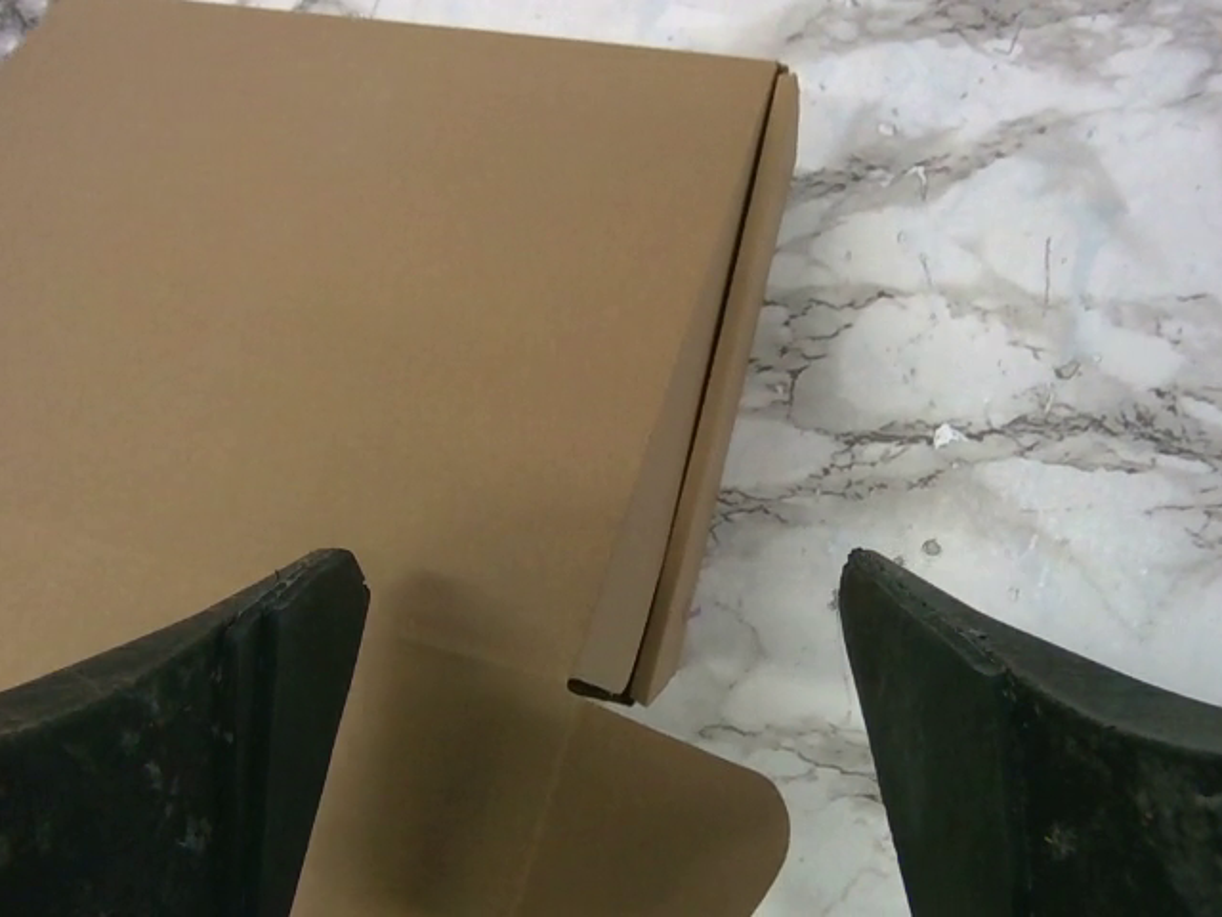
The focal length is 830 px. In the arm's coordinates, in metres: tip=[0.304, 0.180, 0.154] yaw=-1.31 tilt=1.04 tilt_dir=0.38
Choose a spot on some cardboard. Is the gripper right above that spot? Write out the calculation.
Cardboard: at (293, 287)
Spot straight below the gripper: (632, 572)
Offset right in the picture ~ -0.088 m
Offset up in the picture ~ 0.073 m
Picture right, in the arm's axes = (cos(yaw), sin(yaw)) = (cos(-1.31), sin(-1.31)) = (0.258, -0.966)
Picture up, in the arm's axes = (-sin(yaw), cos(yaw)) = (0.966, 0.258)
Move = offset right * picture right + offset up * picture up = -0.088 * (0.258, -0.966) + 0.073 * (0.966, 0.258) = (0.048, 0.104) m
Goal = tip + move = (0.304, 0.180) + (0.048, 0.104) = (0.352, 0.284) m
Distance to move = sqrt(0.048**2 + 0.104**2) = 0.115 m
Lined up (within 0.02 m)? 0.115 >= 0.02, so no
